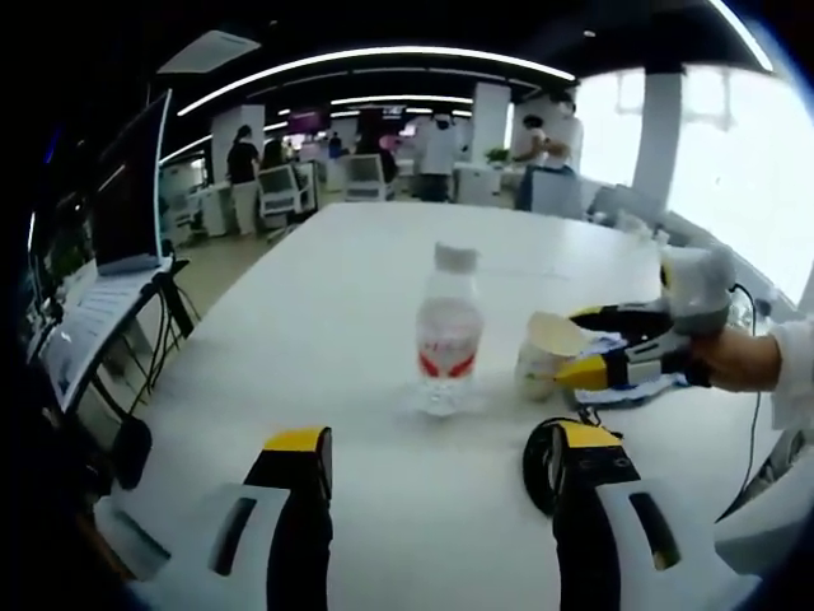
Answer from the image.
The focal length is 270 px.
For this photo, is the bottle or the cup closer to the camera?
the bottle
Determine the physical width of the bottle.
5.3 cm
